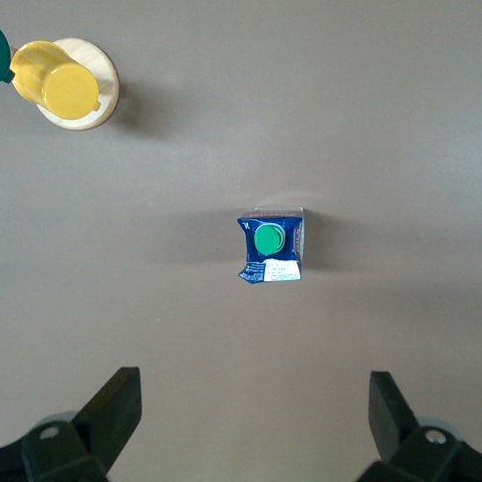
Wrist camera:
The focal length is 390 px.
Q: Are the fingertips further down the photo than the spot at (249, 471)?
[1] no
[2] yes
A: 1
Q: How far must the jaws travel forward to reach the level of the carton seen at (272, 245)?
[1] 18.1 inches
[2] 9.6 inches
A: 2
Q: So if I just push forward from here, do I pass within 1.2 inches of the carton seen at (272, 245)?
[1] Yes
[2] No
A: 2
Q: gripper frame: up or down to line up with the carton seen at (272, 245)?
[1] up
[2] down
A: 1
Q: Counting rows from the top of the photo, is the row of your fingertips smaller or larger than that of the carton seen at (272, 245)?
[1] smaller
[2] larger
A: 2
